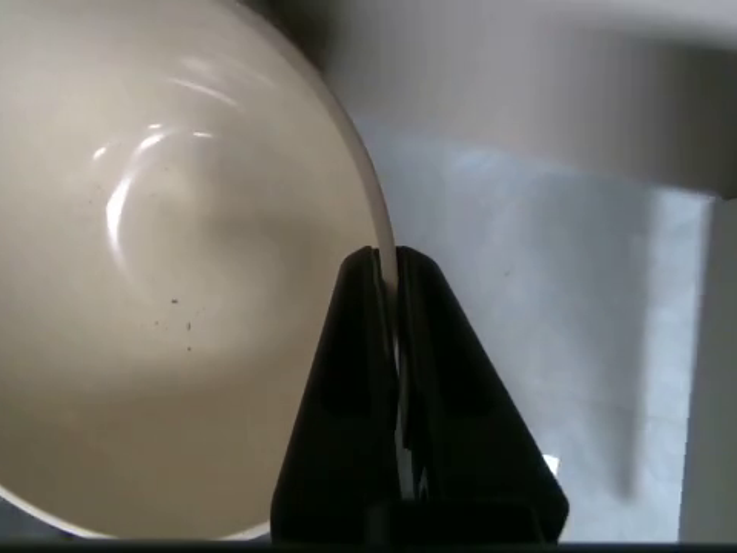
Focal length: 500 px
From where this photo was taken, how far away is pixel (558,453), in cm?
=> About 62.3 centimeters from the camera.
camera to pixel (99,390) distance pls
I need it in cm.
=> It's about 18.2 centimeters away.
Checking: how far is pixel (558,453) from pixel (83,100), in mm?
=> Around 628 millimeters.
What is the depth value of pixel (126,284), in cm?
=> Pixel (126,284) sits about 18.9 centimeters away.
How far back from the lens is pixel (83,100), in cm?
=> Approximately 16.7 centimeters.
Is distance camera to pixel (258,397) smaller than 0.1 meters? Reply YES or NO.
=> NO
